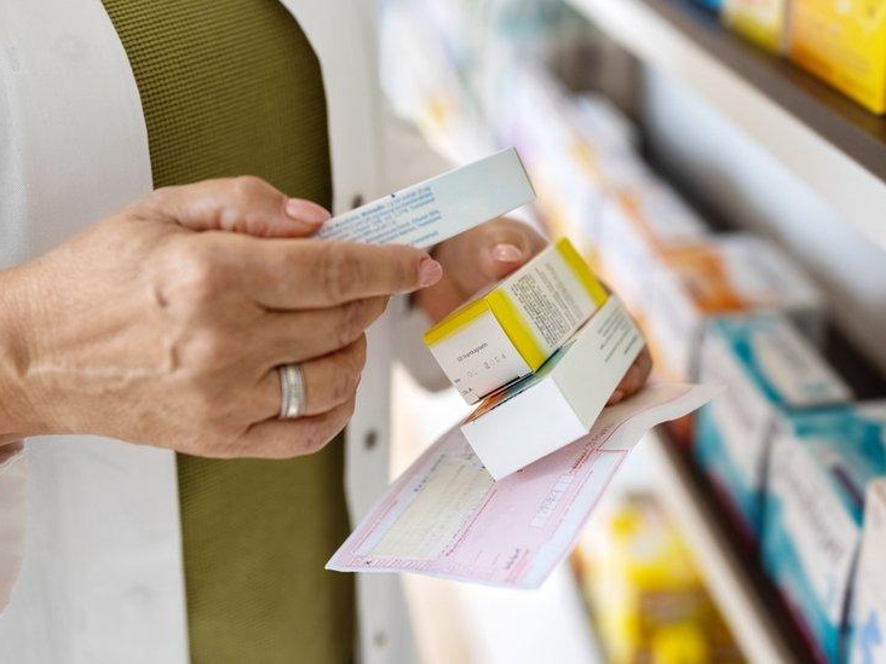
> How much jaw opening does the blurred product box seen at (754, 402) require? No need to be exact. Answer in a sentence.
Measured across, the blurred product box seen at (754, 402) comes to 10 cm.
> Which has the lower depth value, the blurred product box seen at (754, 402) or the prescription paper seen at (505, 508)? Answer in a sentence.
Between the blurred product box seen at (754, 402) and the prescription paper seen at (505, 508), the lens is nearest to the prescription paper.
> What depth does the camera see the yellow product box seen at (517, 323) at? No need to be exact. Answer in a sentence.
Relative to the camera, the yellow product box seen at (517, 323) sits at a depth of 63 cm.
